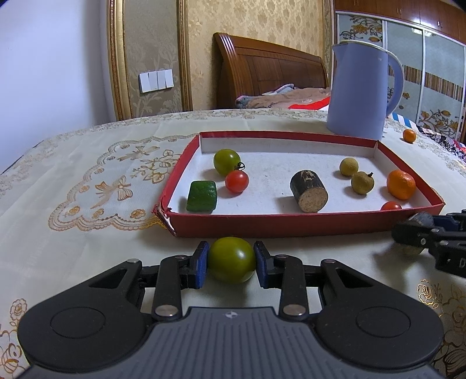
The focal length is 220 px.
the embroidered tablecloth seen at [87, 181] depth estimate	29 cm
measured distance the wooden bed headboard seen at [268, 79] to the blue kettle seen at [363, 90]	116 cm
depth reading for the wooden bed headboard	137 cm
more distant of the green cucumber chunk / the blue kettle	the blue kettle
greater camera distance (the green tomato seen at [232, 259], the small orange)	the small orange
